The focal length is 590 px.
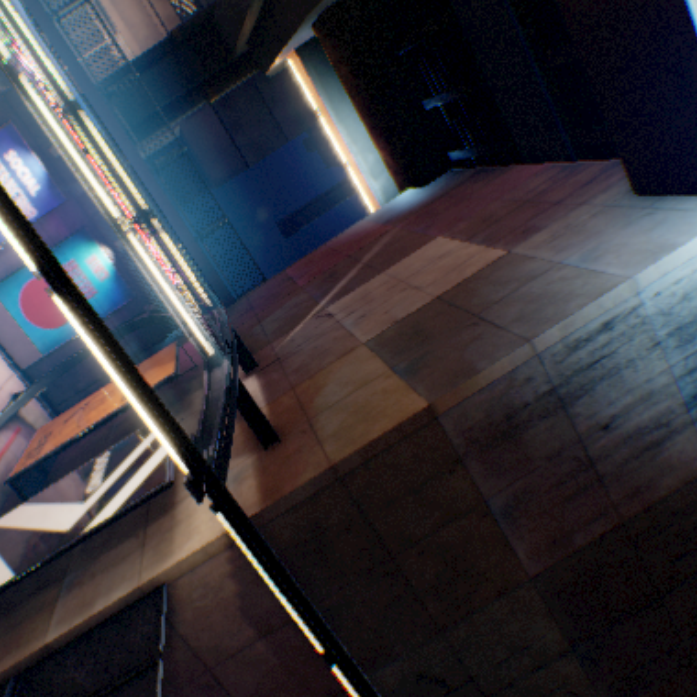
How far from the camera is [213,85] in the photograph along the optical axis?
2527 cm

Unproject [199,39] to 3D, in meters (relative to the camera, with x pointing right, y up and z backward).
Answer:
(-6.56, 13.37, -24.31)

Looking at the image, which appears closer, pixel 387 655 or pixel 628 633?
pixel 387 655

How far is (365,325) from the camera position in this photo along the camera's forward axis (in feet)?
37.0

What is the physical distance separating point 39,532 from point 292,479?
4.06 meters

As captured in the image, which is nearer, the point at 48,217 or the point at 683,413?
the point at 683,413

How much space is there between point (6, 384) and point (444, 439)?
1423cm

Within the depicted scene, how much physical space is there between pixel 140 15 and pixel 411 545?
36.5 metres

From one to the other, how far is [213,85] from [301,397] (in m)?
20.5

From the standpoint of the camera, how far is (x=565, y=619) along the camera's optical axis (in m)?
9.44

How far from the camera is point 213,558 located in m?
7.67

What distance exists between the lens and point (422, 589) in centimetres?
865

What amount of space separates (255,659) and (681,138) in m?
9.24

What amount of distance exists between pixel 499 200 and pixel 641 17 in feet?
18.7

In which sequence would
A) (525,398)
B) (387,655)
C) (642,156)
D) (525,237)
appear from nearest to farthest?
(525,398) < (387,655) < (642,156) < (525,237)

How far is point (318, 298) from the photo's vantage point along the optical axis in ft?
47.3

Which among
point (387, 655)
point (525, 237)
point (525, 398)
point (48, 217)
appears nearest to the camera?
point (525, 398)

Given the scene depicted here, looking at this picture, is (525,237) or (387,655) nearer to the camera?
(387,655)

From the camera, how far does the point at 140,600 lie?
744 centimetres

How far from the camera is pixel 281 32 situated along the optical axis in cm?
1836

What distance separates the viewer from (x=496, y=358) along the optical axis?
802 centimetres

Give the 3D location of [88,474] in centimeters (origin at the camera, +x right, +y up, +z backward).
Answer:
(-443, -213, -941)

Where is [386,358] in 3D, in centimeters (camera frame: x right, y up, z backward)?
(52, -15, -964)
